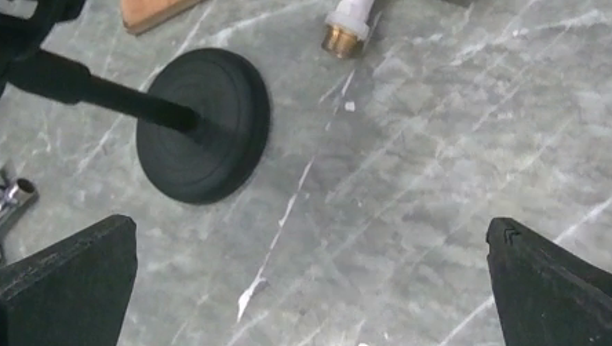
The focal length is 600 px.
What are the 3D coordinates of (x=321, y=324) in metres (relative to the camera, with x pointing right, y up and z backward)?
(0.010, -0.089, -0.356)

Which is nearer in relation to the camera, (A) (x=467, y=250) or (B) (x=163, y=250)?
(A) (x=467, y=250)

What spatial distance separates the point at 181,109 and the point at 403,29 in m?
0.151

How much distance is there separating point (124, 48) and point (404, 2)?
0.785 feet

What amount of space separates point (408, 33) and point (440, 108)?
5.2cm

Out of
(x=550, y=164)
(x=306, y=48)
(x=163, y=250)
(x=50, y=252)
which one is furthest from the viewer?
(x=163, y=250)

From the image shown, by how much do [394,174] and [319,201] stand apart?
0.052 metres

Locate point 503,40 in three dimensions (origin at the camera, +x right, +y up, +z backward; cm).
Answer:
(10.9, 7.3, -32.1)

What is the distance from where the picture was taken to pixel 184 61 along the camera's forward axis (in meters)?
0.423

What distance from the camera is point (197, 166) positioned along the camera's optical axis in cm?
40.2

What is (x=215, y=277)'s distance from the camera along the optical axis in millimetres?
402

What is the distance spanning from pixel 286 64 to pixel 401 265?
154mm

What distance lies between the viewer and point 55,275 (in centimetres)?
10.8

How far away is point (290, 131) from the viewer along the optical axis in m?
0.387

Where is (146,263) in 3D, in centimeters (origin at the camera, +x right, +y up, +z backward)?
(-11.3, -6.5, -43.5)

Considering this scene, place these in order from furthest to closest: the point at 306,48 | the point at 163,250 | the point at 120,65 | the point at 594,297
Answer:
1. the point at 120,65
2. the point at 163,250
3. the point at 306,48
4. the point at 594,297

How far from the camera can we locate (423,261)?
1.078 feet

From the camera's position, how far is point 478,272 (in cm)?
31.2

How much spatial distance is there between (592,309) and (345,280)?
0.269 metres

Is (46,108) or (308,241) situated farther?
(46,108)

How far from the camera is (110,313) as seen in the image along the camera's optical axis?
13.4 centimetres

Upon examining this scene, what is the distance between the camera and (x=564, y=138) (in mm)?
298

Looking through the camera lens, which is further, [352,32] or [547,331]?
[352,32]
